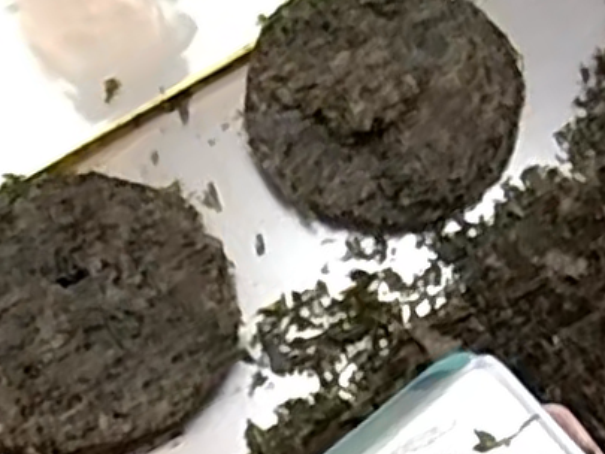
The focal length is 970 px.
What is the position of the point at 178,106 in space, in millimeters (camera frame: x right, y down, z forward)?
(-93, -90, 736)

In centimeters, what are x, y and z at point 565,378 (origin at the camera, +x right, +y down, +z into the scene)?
(16.7, 9.7, 60.4)

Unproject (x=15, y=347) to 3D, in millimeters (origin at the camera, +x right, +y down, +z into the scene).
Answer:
(-184, 78, 636)

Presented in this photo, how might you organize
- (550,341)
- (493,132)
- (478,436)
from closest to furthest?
(478,436) → (550,341) → (493,132)

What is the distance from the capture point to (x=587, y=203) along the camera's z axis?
2.183 feet

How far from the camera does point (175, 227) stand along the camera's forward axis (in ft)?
2.226

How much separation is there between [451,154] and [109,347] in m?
0.263

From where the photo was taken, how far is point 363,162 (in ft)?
2.231

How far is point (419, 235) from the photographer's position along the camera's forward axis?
2.222ft

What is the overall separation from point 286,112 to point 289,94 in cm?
1.3

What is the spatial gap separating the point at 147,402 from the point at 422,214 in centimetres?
22.2

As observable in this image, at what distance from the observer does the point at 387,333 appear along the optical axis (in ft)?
2.123

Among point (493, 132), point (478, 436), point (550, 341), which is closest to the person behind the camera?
point (478, 436)

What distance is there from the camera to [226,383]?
2.113 ft

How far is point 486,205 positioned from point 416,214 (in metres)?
0.056

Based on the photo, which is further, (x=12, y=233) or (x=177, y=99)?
(x=177, y=99)

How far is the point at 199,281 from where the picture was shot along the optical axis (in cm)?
66.2

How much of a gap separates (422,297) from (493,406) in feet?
0.668

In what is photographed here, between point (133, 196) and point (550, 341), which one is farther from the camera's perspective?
point (133, 196)

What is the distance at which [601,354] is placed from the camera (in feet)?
1.993

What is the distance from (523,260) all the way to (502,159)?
0.078 metres

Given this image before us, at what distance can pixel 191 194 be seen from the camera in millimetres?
704

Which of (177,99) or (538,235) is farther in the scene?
(177,99)
